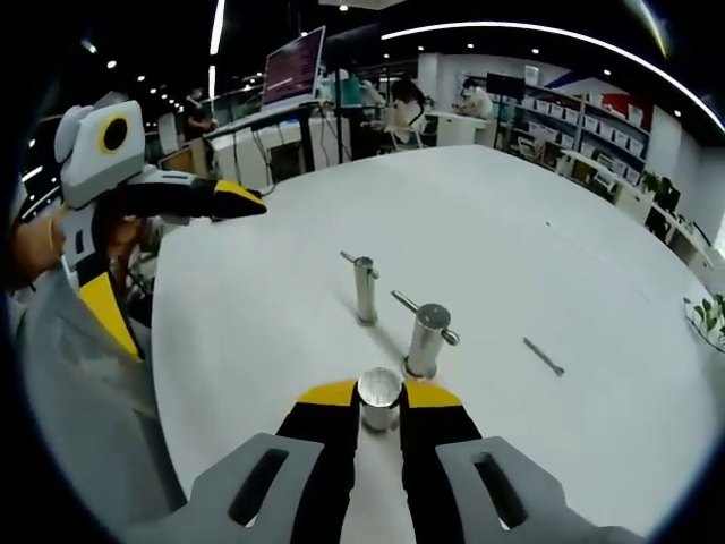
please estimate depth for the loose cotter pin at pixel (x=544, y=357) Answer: 16.4 cm
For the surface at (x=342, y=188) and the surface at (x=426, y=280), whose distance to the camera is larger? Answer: the surface at (x=342, y=188)
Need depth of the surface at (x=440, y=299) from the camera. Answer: 22.2 cm
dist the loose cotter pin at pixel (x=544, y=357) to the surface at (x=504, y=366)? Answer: 4.4 cm
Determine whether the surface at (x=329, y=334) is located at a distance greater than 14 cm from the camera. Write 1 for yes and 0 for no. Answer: 1
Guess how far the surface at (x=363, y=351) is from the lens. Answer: 18.2 cm
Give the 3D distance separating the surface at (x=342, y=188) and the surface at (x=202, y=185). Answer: 31.5 cm
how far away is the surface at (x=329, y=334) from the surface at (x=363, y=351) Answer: 3.3 cm
